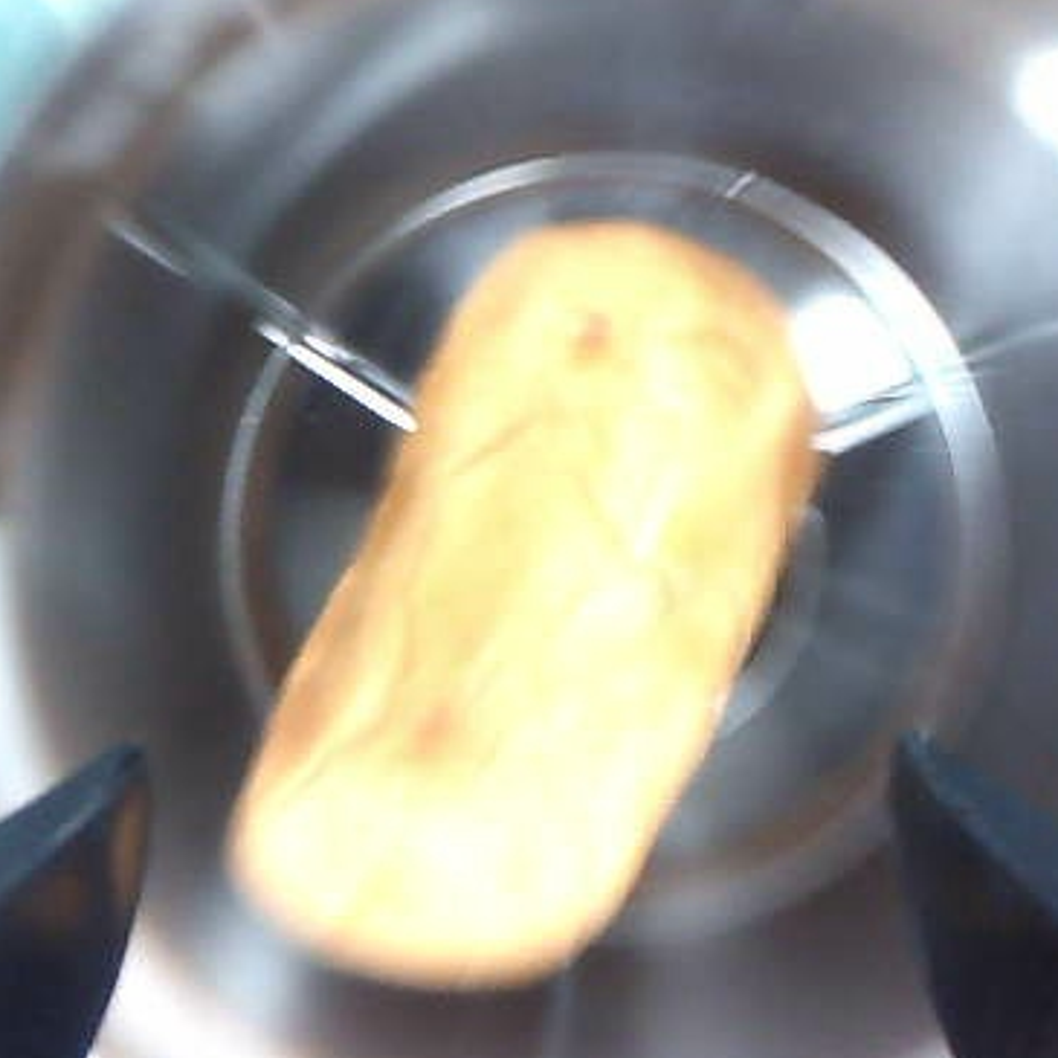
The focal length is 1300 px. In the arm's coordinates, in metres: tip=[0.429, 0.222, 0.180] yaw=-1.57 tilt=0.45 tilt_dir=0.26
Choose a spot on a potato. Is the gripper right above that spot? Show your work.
Potato: pixel (491, 723)
Spot straight below the gripper: (547, 756)
Error right in the picture ≈ -0.006 m
Error up in the picture ≈ 0.003 m
Picture right, in the arm's axes = (cos(yaw), sin(yaw)) = (cos(-1.57), sin(-1.57)) = (0.001, -1.000)
Picture up, in the arm's axes = (-sin(yaw), cos(yaw)) = (1.000, 0.001)
Move = error right × picture right + error up × picture up = -0.006 × (0.001, -1.000) + 0.003 × (1.000, 0.001) = (0.003, 0.006) m
Target = tip + move = (0.429, 0.222) + (0.003, 0.006) = (0.432, 0.228) m
Length of the move = √(0.003² + 0.006²) = 0.007 m
Lined up (within 0.02 m)? 0.007 < 0.02, so yes
